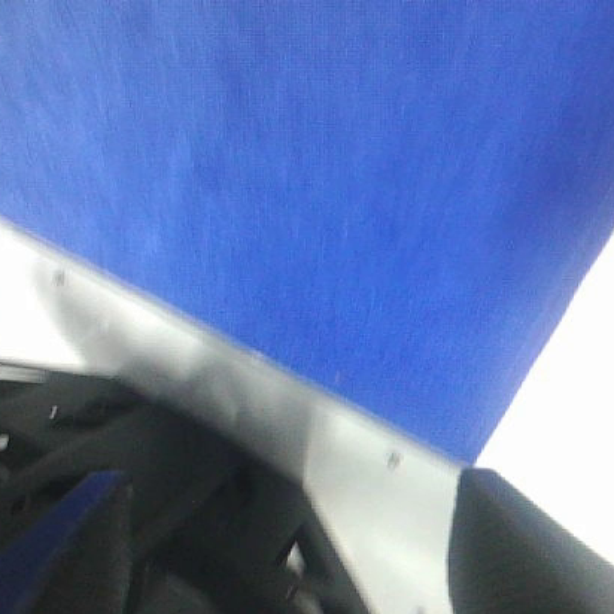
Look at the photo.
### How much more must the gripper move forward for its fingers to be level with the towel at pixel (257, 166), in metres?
approx. 0.111 metres

